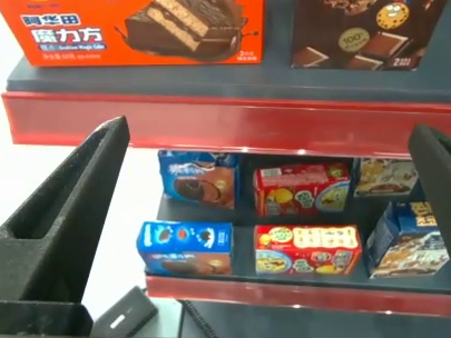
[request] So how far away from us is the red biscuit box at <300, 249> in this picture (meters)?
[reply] 0.51 meters or so.
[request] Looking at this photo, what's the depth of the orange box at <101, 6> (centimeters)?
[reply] Somewhere near 22 centimeters.
